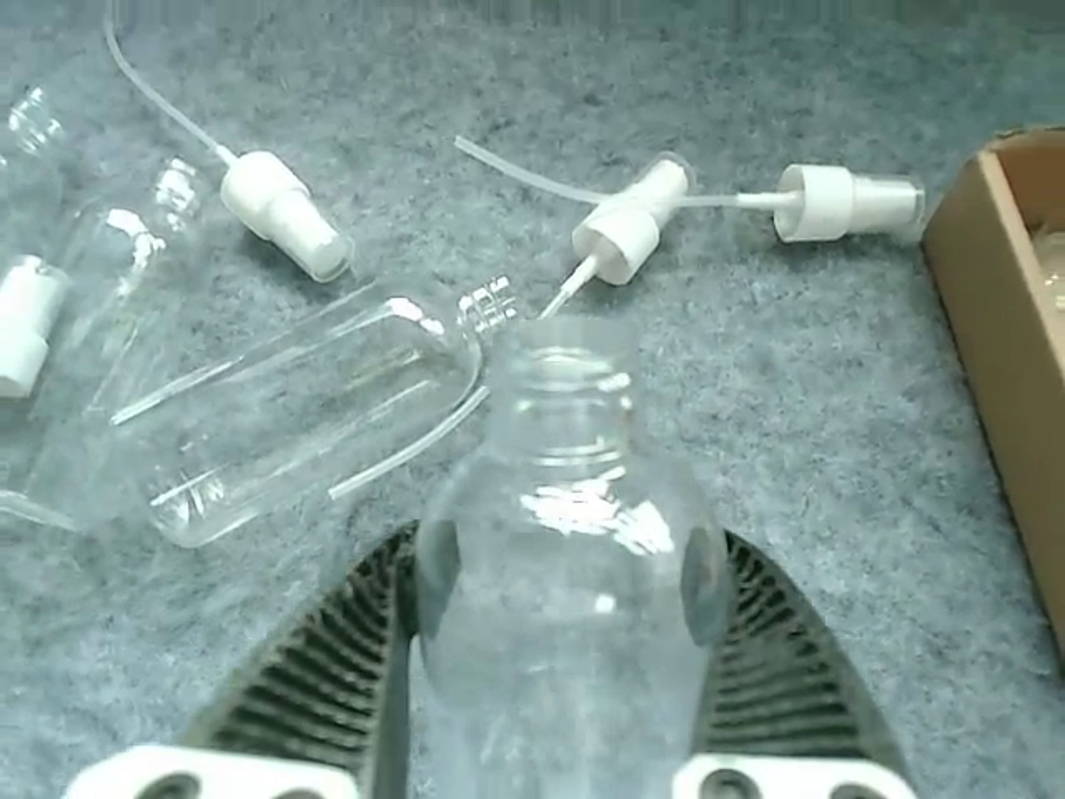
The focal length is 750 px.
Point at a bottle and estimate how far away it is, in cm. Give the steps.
Location: (278, 420)
Endpoints: (133, 492), (512, 305)
Size in the image = √((512 − 133)² + (492 − 305)²) = 423 px
True size ≈ 12.6 cm
Depth = focal length × true size / size in the image = 750 × 12.6 / 423 = 22.3 cm
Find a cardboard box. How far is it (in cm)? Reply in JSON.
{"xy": [1004, 200], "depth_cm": 20.4}
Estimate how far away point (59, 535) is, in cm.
21.7
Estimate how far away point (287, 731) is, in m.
0.081
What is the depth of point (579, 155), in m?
0.264
